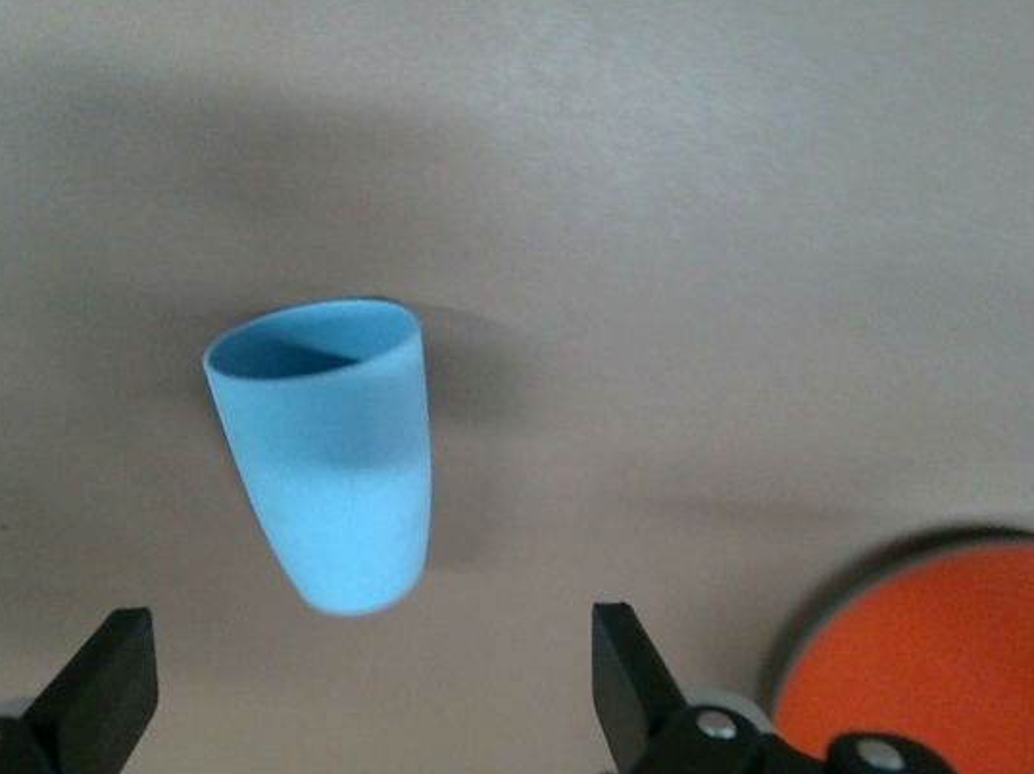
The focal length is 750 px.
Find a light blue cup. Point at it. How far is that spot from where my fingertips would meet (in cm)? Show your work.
Where the fingertips would meet: at (374, 617), depth ≈ 16.4 cm
Light blue cup: at (318, 387), depth ≈ 23.2 cm
Forward = object depth - fingertip depth = 23.2 - 16.4 = 6.8 cm
Right of the fingertips ≈ -2.2 cm
Down from the fingertips ≈ -4.7 cm
Total distance = √(forward² + right² + down²) = √(6.8² + (-2.2)² + (-4.7)²) = 8.6 cm
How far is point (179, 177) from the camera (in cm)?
28.4
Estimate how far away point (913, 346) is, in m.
0.29
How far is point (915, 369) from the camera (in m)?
0.30
